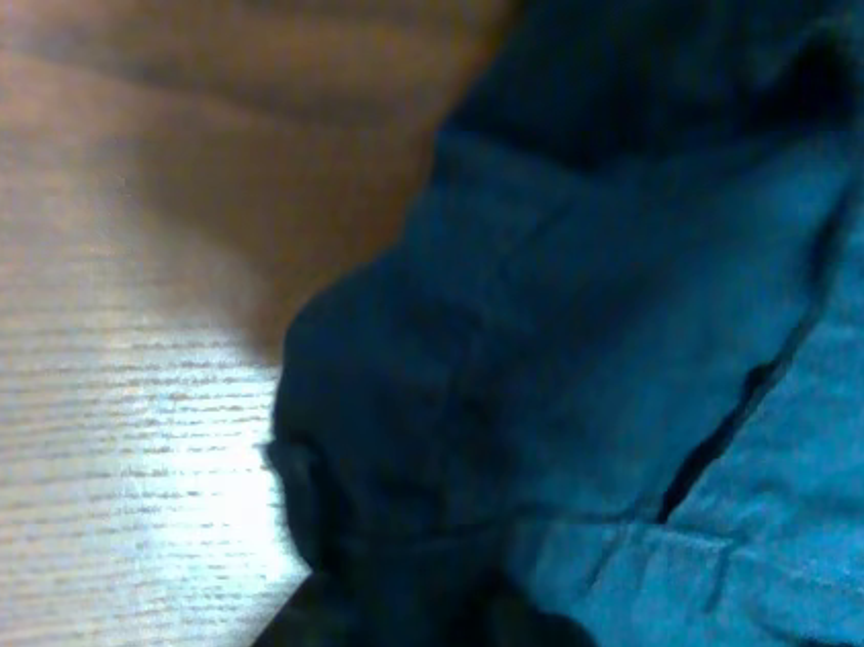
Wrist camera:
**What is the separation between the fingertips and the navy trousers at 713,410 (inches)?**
3.9

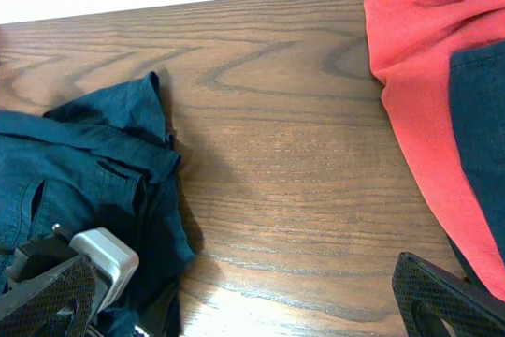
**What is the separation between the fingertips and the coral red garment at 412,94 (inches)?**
10.0

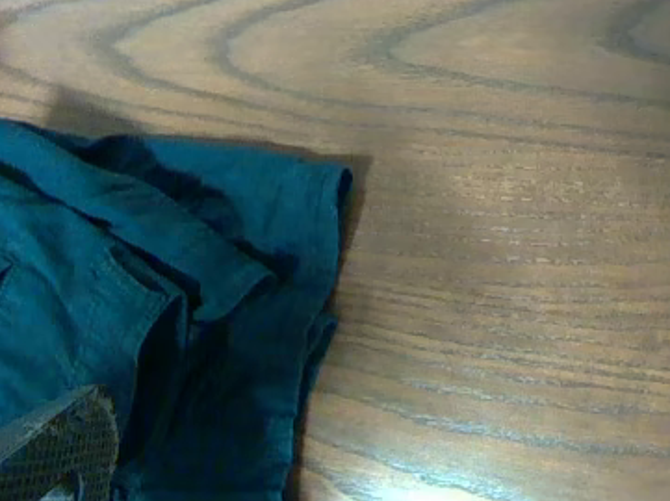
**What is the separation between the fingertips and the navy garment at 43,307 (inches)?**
10.6

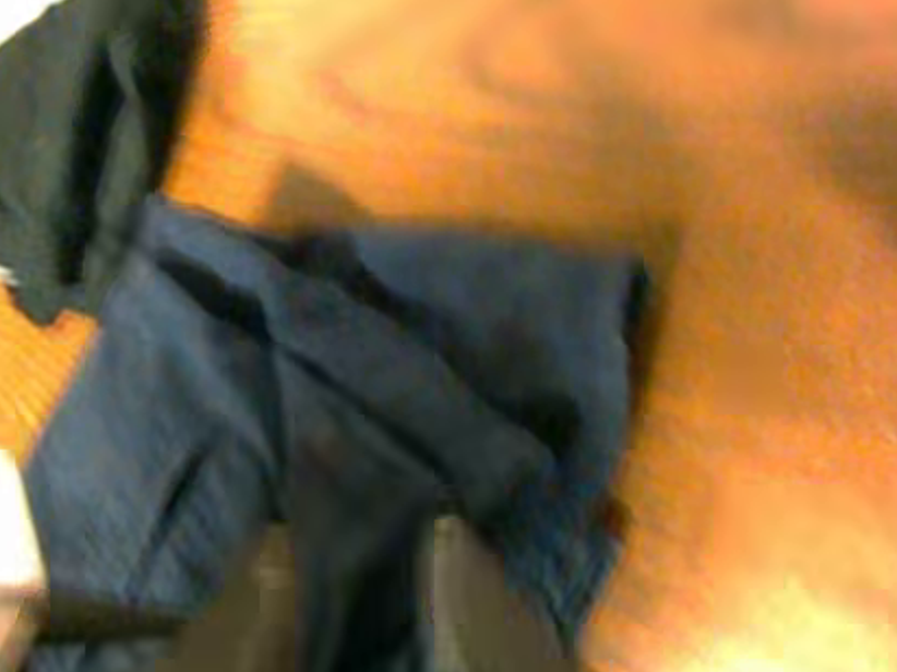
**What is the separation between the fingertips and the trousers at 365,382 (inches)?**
5.5

